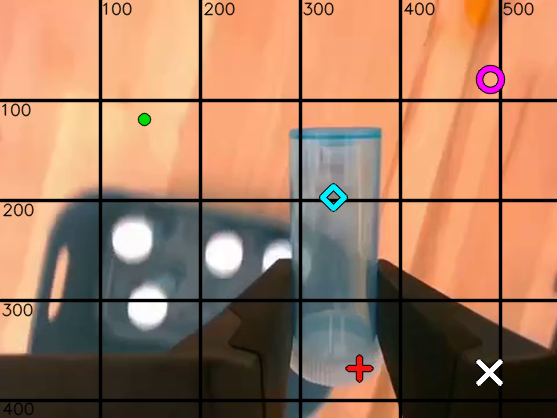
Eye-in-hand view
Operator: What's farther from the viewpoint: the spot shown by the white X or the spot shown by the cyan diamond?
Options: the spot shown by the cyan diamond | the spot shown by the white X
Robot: the spot shown by the cyan diamond
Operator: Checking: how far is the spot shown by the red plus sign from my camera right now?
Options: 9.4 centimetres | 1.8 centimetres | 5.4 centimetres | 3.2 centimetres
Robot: 9.4 centimetres
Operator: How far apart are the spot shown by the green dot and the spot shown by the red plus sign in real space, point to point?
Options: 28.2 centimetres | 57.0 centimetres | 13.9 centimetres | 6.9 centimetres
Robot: 28.2 centimetres
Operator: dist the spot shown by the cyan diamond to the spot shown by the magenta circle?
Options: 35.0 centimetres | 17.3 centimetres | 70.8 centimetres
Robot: 35.0 centimetres
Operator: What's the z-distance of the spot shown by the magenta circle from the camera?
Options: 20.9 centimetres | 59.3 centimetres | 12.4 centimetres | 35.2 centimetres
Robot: 35.2 centimetres
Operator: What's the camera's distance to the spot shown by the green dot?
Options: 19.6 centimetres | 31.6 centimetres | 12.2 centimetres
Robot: 31.6 centimetres
